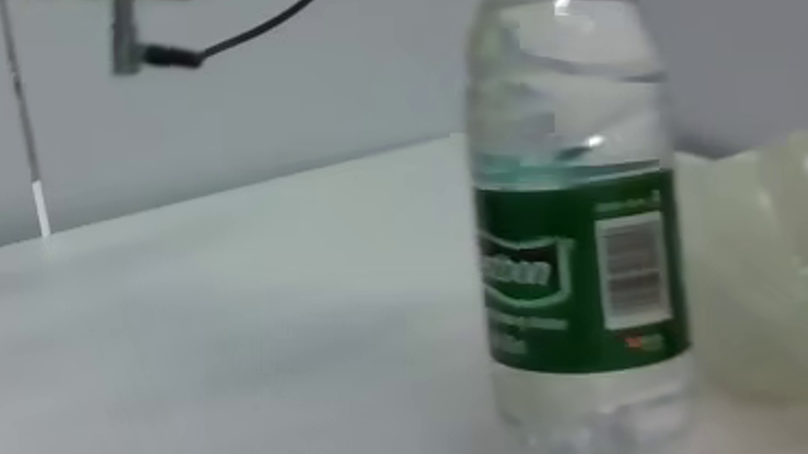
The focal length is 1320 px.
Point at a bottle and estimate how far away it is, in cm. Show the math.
Pixel: (568, 110)
Opposite edges: (473, 164), (670, 145)
Apparent size = √((670 − 473)² + (164 − 145)²) = 198 px
Actual size ≈ 5.6 cm
Distance = focal length × actual size ÷ apparent size = 1320 × 5.6 ÷ 198 = 37.3 cm
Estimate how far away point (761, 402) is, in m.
0.513
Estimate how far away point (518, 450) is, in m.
0.503
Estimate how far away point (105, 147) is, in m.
0.919
